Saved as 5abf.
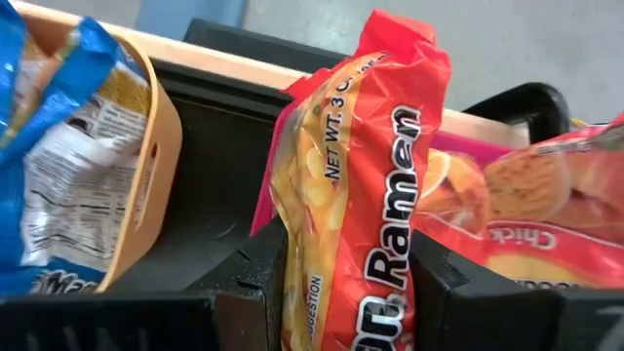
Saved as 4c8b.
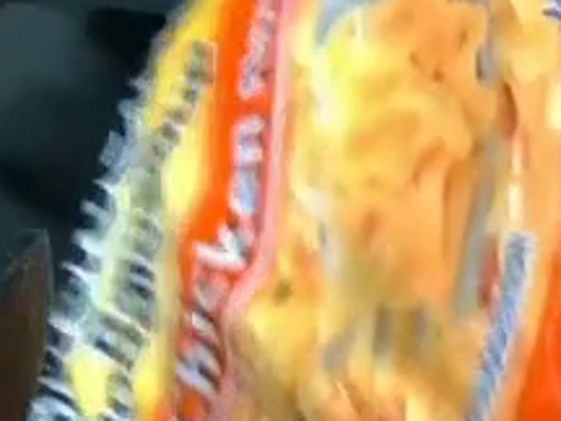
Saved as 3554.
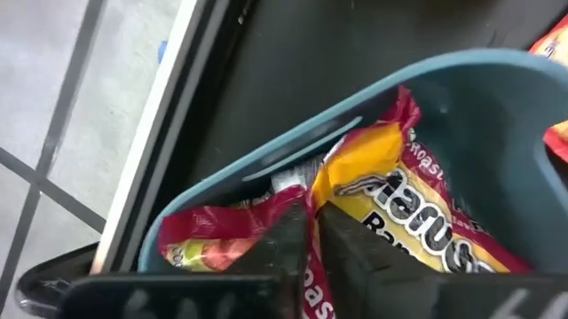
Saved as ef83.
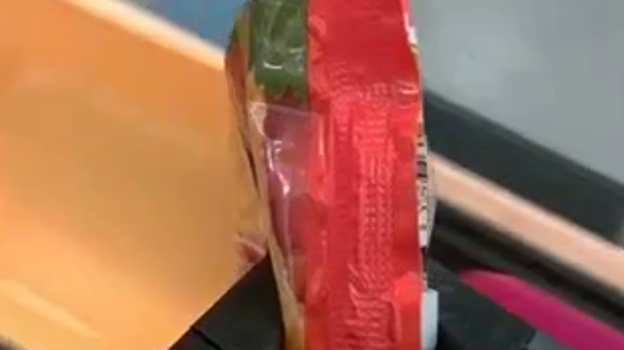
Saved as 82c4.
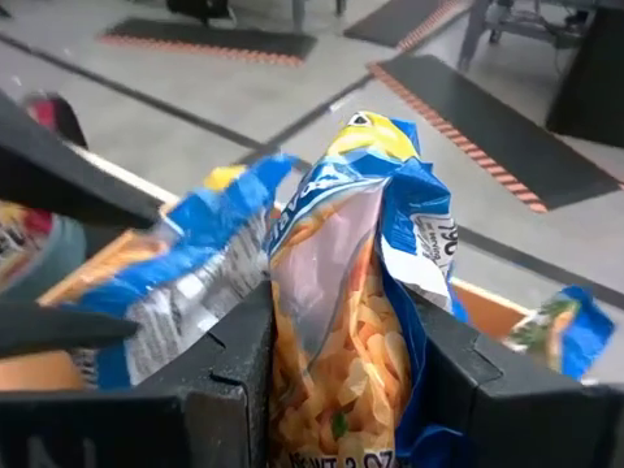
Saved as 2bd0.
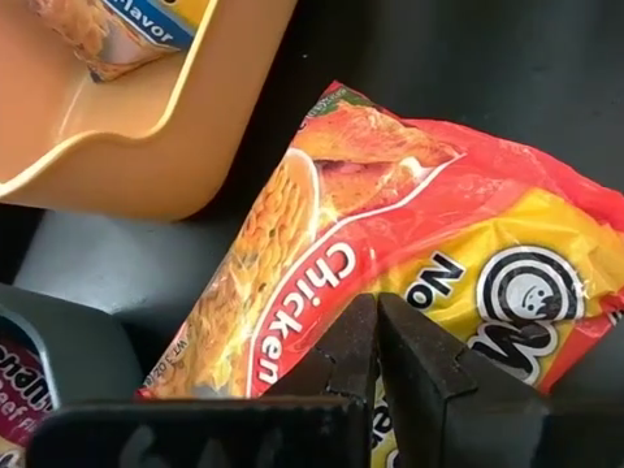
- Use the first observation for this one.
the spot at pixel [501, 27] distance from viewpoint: 111.0 centimeters
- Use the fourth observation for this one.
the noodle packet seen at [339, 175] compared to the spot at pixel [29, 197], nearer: the noodle packet seen at [339, 175]
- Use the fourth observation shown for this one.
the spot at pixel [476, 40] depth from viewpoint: 124.3 centimeters
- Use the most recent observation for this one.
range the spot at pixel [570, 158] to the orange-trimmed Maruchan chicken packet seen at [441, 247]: 6.6 centimeters
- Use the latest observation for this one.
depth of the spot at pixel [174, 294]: 18.0 centimeters
